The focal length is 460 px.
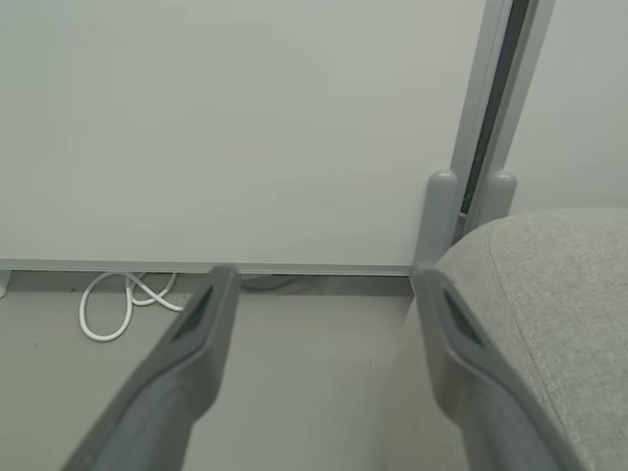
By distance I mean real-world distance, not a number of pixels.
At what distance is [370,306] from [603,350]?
20.86 inches

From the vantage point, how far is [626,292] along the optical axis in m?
0.227

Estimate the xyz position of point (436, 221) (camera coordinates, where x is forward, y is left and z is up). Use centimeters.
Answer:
(63.6, -17.2, 2.0)

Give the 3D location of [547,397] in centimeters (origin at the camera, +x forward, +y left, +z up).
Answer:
(19.6, -10.5, -7.3)

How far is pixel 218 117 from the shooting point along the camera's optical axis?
0.559m

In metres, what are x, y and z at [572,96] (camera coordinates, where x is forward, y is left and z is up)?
(0.538, -0.311, 0.167)

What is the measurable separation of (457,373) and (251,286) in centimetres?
69.7

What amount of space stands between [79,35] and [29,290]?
43.7 cm

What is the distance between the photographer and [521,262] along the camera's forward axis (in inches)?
10.73

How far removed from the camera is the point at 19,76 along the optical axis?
53.3 cm

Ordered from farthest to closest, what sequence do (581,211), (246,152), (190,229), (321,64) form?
(190,229)
(246,152)
(321,64)
(581,211)

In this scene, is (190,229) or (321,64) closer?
(321,64)

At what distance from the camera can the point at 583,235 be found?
0.918 ft

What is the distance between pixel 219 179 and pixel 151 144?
3.62 inches

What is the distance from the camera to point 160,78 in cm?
53.3

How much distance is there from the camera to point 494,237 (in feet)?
1.014

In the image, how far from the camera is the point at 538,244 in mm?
281

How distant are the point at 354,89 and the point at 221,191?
219 millimetres

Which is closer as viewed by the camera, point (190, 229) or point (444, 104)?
point (444, 104)

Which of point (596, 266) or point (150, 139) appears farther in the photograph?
point (150, 139)

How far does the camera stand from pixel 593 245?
0.268 m

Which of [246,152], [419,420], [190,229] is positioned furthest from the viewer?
[190,229]

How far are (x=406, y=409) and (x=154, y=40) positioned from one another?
458 mm
